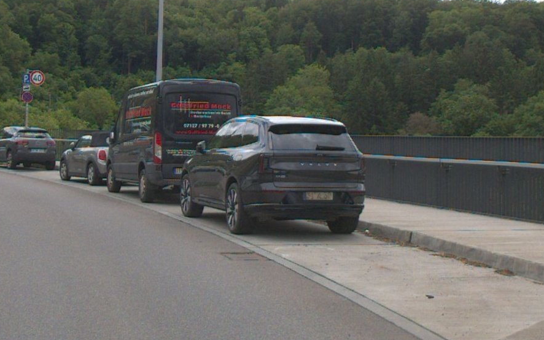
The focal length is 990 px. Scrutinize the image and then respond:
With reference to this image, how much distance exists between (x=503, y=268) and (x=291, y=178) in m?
3.66

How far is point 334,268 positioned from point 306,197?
3.02 meters

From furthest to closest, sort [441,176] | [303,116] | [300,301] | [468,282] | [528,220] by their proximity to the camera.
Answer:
[441,176] > [528,220] > [303,116] > [468,282] > [300,301]

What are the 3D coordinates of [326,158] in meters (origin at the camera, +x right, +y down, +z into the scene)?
(0.78, -0.16, 14.44)

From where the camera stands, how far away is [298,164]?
1440 centimetres

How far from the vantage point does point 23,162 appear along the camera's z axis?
116 ft

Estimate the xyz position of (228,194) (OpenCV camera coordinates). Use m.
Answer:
(-0.68, 0.36, 15.52)

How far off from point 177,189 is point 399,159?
15.6 feet

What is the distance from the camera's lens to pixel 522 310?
29.9 feet

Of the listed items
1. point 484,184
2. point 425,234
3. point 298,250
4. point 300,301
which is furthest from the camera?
point 484,184

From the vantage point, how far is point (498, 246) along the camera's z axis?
1254cm

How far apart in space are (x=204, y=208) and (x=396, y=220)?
3677mm

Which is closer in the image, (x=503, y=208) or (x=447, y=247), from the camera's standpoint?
(x=447, y=247)

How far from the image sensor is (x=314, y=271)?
11265 mm

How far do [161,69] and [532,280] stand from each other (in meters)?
25.7

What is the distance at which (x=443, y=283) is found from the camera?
10645 mm

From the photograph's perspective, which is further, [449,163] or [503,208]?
[449,163]

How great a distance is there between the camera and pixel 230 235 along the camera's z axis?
14.9 m

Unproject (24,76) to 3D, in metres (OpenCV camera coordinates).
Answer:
(-10.05, -3.63, 39.56)

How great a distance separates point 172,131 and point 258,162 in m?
5.99

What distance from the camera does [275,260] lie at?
477 inches

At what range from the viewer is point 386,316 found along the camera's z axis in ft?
28.3
